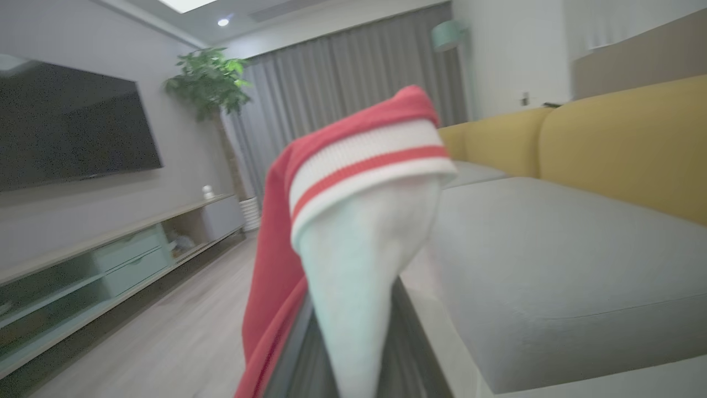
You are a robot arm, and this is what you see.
the point at column 122, row 199 distance from viewpoint = 6 feet
the point at column 141, row 143 distance from viewpoint = 7 feet
the point at column 208, row 45 distance from viewpoint = 11 feet
the point at column 182, row 136 distance from viewpoint = 9 feet
the point at column 120, row 33 distance from viewpoint = 7 feet
